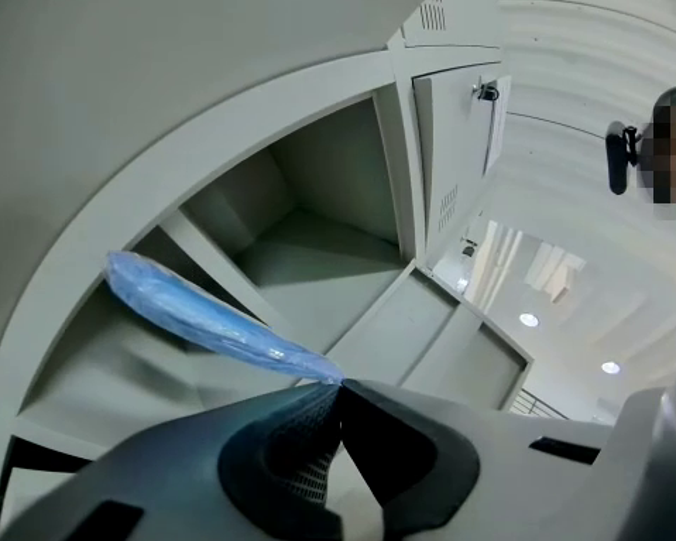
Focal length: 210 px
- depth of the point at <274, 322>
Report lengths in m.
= 0.260
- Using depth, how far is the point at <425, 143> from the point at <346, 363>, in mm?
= 301
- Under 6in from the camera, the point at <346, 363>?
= No
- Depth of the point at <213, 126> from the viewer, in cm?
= 9.6
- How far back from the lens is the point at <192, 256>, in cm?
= 15.9
